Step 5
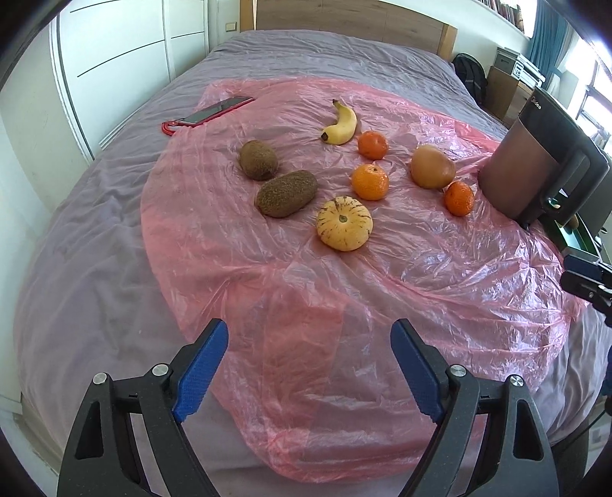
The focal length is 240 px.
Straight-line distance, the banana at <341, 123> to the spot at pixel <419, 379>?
Straight line: 14.3 inches.
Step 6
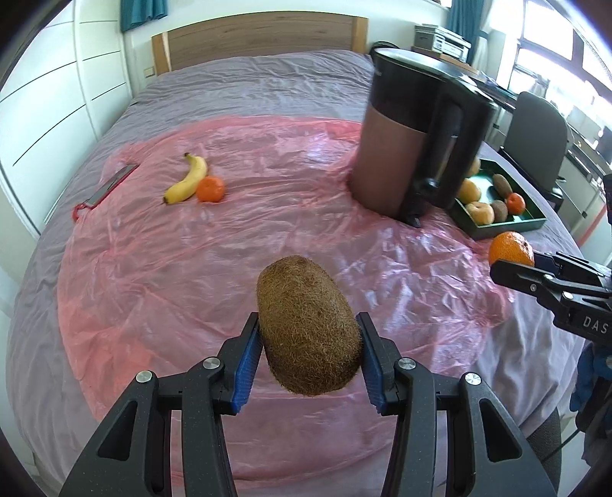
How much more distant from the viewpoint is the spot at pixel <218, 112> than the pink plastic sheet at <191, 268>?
Looks like 11.9 inches.
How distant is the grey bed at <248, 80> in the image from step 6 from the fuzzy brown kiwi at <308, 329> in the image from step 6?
roughly 47.2 inches
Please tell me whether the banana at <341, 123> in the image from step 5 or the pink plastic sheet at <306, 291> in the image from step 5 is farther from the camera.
The banana is more distant.
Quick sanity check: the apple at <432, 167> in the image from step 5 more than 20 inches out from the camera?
No
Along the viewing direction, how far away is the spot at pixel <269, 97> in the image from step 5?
Roughly 15.6 inches.
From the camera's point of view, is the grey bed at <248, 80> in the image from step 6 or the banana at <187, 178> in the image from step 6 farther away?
It's the grey bed.
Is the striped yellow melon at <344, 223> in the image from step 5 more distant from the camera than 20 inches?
No
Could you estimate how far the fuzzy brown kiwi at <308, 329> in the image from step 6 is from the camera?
That's 3.6 inches.
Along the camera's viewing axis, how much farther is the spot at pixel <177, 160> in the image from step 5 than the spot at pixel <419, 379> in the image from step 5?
About 7.8 inches further away.
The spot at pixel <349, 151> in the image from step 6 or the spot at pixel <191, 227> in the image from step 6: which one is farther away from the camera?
The spot at pixel <349, 151> in the image from step 6 lies farther out.
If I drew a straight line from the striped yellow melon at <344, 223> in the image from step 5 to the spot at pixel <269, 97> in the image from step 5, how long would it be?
14.5 inches or so.
